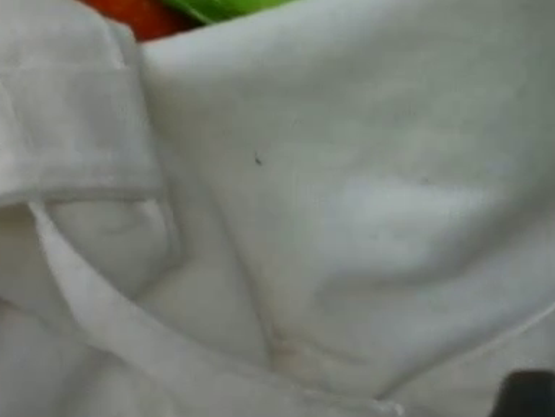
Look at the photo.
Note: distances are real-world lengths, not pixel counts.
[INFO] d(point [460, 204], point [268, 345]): 4cm
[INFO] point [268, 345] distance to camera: 24cm
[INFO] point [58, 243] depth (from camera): 20cm
